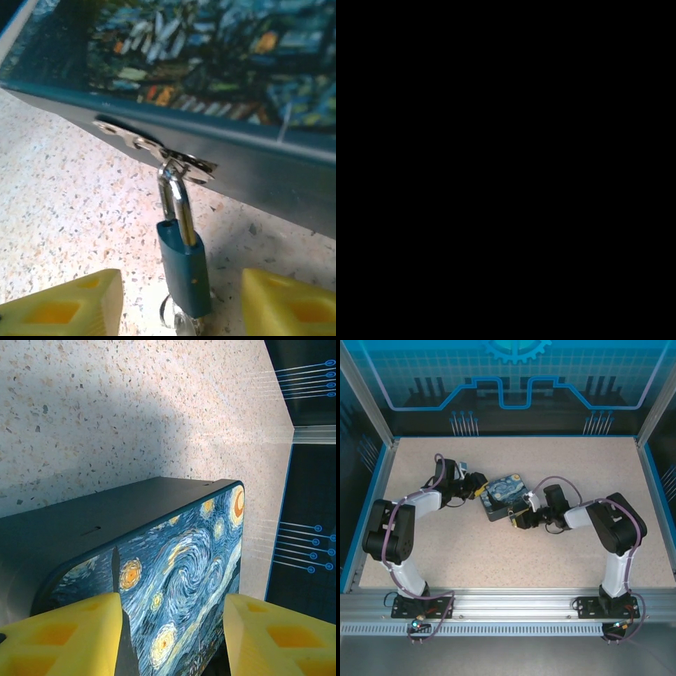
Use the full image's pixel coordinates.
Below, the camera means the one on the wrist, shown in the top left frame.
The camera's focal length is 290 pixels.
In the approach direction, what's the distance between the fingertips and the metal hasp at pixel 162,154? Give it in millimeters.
12 mm.
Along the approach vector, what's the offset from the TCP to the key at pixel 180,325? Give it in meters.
0.006 m.
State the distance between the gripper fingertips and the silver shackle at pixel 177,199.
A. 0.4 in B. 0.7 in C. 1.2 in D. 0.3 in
C
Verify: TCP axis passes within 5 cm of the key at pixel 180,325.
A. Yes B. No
A
